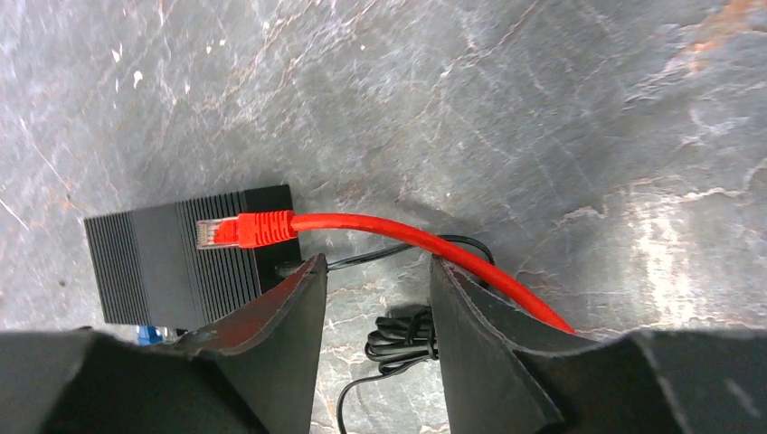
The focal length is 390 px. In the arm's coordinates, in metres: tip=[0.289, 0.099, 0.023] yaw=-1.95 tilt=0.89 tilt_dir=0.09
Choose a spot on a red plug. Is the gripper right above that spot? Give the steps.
Red plug: pixel (244, 229)
Going straight down, the gripper lands at: (397, 255)
Error right in the picture ≈ -0.054 m
Error up in the picture ≈ 0.012 m
Picture right, in the arm's axes = (cos(yaw), sin(yaw)) = (cos(-1.95), sin(-1.95)) = (-0.370, -0.929)
Picture up, in the arm's axes = (-sin(yaw), cos(yaw)) = (0.929, -0.370)
Move = error right × picture right + error up × picture up = -0.054 × (-0.370, -0.929) + 0.012 × (0.929, -0.370) = (0.031, 0.046) m
Target = tip + move = (0.289, 0.099) + (0.031, 0.046) = (0.320, 0.145) m
Length of the move = √(0.031² + 0.046²) = 0.055 m
Lined up (within 0.02 m)? 0.055 ≥ 0.02, so no
